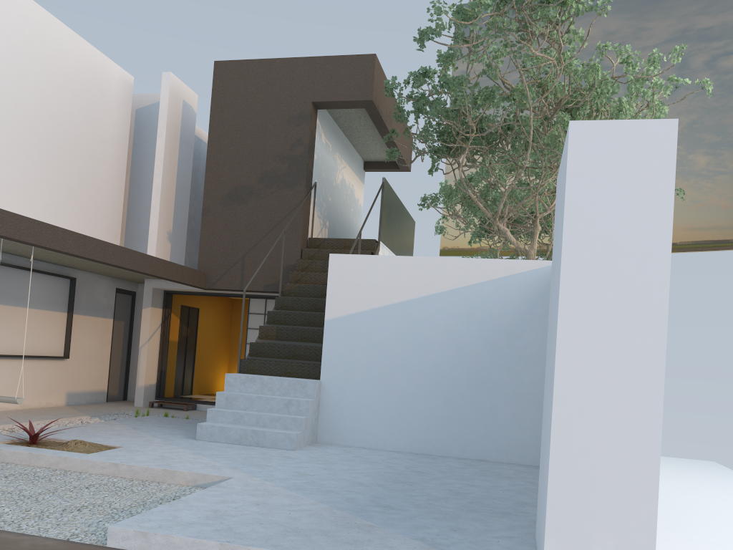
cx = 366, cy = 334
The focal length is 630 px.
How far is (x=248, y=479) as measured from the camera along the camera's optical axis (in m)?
5.05

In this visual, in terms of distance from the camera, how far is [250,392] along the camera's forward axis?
24.6 feet

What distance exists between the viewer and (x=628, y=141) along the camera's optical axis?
2989mm

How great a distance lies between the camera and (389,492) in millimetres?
4936

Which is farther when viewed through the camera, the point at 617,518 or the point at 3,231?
the point at 3,231

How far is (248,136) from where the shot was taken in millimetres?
10199

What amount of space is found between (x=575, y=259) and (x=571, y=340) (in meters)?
0.39

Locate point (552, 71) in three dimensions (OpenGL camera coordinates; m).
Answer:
(2.48, 3.52, -8.45)

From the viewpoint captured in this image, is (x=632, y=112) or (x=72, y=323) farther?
(x=72, y=323)

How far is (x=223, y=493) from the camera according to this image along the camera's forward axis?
14.7ft

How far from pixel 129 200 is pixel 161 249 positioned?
1.68 metres

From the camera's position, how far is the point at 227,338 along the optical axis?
13694mm

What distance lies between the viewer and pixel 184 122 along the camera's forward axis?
37.6 feet

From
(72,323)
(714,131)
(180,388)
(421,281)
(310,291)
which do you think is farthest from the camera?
(714,131)

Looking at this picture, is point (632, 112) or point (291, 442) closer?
point (291, 442)

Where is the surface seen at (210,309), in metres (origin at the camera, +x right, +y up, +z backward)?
(-3.17, 0.52, -12.89)

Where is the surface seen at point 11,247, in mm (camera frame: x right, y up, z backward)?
(-4536, 1117, -8083)

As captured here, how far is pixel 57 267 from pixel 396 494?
7.31 meters

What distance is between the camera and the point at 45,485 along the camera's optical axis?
4845 mm

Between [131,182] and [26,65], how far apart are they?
3.20m

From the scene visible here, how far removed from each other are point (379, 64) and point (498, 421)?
6179 millimetres

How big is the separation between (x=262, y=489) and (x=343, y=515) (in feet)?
2.89

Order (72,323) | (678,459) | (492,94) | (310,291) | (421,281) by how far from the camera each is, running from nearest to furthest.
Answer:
1. (421,281)
2. (492,94)
3. (310,291)
4. (72,323)
5. (678,459)
